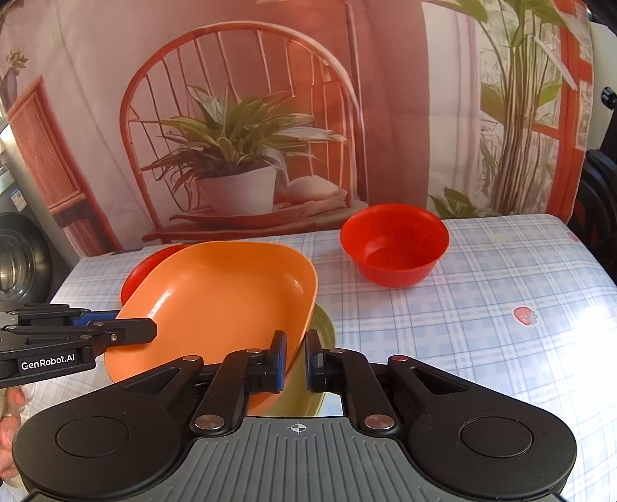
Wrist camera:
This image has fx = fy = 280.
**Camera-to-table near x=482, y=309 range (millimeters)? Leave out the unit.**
261

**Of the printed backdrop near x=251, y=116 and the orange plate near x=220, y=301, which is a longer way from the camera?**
printed backdrop

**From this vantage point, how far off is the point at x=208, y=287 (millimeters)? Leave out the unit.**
210

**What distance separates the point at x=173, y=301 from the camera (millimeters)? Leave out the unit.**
203

